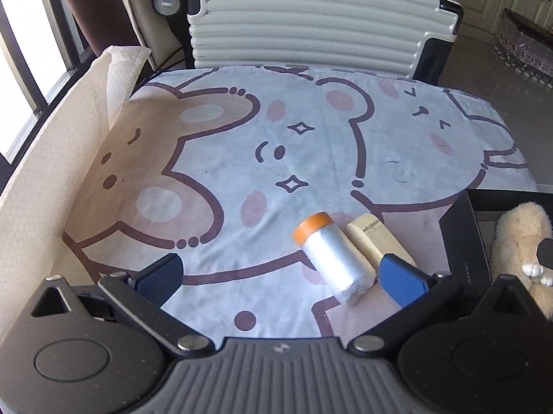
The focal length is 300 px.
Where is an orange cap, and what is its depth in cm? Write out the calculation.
Position in the image: (312, 226)
Edge pixels: (294, 238), (328, 214)
Apparent size = √((328 − 294)² + (238 − 214)²) = 42 px
Real size ≈ 4.2 cm
Distance = focal length × real size / apparent size = 300 × 4.2 / 42 = 30.0 cm
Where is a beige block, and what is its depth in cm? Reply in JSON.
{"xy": [377, 243], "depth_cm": 27.7}
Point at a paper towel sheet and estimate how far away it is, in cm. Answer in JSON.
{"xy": [43, 175], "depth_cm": 24.3}
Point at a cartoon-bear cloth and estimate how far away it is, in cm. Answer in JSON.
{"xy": [241, 144], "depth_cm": 40.7}
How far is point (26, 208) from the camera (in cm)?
21.8
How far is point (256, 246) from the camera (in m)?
0.318
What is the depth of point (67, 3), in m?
0.320
